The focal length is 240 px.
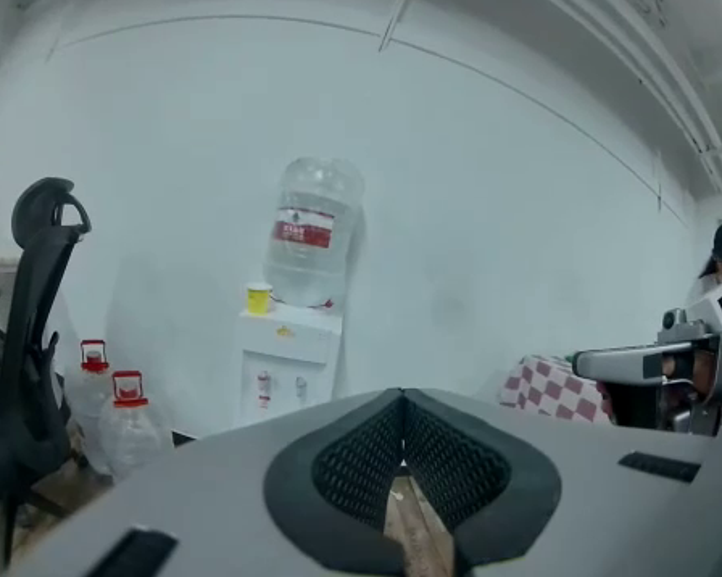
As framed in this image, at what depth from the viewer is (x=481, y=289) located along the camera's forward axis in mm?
1005

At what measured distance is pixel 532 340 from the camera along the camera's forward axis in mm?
1058

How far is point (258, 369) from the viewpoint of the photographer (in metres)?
0.69

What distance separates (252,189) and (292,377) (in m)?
0.71

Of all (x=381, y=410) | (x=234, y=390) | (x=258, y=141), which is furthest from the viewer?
(x=258, y=141)

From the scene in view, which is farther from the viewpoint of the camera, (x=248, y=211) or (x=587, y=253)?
(x=587, y=253)

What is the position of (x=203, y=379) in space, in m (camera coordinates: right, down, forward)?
(-0.684, 0.394, 0.958)

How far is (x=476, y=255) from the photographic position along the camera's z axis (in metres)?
0.99

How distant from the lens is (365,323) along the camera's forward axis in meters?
0.98

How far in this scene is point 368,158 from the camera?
35.85 inches

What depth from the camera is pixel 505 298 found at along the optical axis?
40.19 inches

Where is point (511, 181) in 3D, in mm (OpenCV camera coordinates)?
(716, -519, 964)

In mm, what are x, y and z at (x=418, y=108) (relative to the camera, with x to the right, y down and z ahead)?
(233, -801, 896)

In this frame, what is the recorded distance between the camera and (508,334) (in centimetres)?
104.1

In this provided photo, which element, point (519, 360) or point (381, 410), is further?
point (519, 360)

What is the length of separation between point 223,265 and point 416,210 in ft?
2.65

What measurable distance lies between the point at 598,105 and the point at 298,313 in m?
2.33

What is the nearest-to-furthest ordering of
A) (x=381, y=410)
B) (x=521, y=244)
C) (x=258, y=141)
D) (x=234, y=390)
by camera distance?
(x=381, y=410) < (x=234, y=390) < (x=258, y=141) < (x=521, y=244)

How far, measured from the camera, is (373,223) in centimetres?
94.2

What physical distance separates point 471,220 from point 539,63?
49.36 inches

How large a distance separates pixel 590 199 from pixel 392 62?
136.5 centimetres

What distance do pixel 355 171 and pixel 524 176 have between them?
87.9 centimetres

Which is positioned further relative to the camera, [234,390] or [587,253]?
[587,253]
